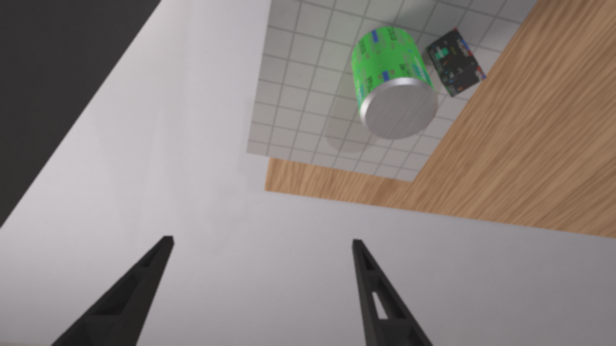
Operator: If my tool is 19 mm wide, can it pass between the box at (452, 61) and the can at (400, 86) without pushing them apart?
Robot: no
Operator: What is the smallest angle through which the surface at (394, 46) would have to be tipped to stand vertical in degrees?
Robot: 0
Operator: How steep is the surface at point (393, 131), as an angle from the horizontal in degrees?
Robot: 0
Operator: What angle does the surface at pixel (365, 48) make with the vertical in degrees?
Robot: 0
